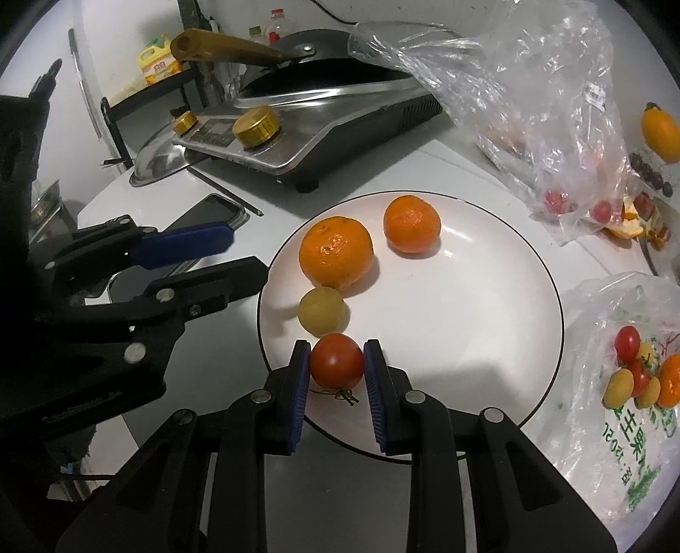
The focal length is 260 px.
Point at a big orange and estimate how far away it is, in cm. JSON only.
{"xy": [336, 250], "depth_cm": 14.0}
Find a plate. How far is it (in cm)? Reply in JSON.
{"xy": [468, 315], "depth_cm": 14.3}
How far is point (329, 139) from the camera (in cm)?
20.4
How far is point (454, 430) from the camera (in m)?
0.063
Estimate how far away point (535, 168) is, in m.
0.192
